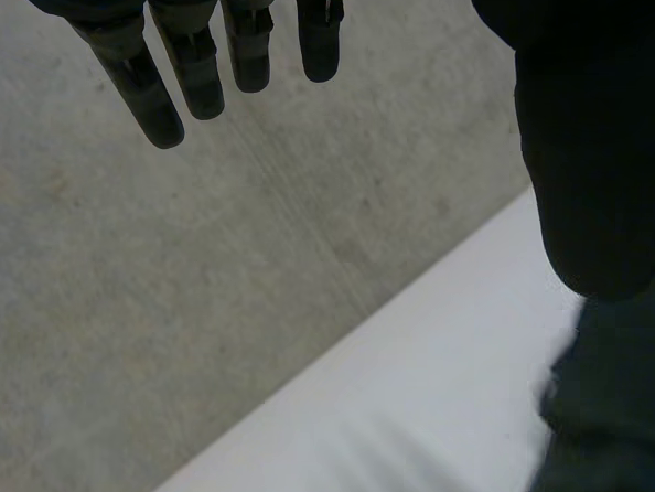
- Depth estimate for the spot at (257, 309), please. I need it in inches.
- ~24.9 inches
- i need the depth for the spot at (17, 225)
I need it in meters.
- ~0.548 meters
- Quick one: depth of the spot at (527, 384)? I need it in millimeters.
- ~336 millimeters
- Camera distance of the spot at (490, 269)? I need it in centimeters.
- ~56.5 centimeters
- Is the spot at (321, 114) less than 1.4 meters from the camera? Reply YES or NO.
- YES
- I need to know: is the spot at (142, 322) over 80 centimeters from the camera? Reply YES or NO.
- NO
